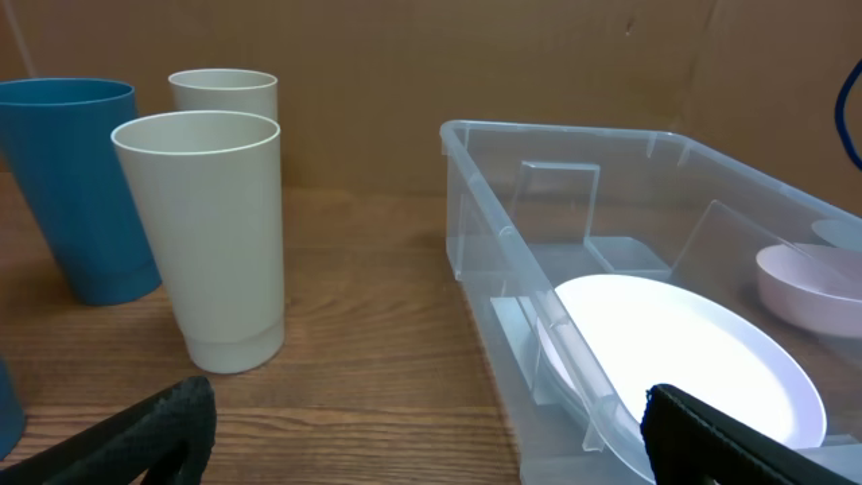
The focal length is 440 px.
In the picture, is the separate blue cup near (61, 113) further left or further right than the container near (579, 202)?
Left
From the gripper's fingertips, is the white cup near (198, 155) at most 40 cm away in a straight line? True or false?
True
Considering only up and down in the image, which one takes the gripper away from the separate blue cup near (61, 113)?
Down
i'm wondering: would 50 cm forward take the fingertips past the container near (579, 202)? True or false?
True
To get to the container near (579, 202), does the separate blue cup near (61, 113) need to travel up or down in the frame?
Down
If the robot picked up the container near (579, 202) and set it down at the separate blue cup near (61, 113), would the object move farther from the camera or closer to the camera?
Closer
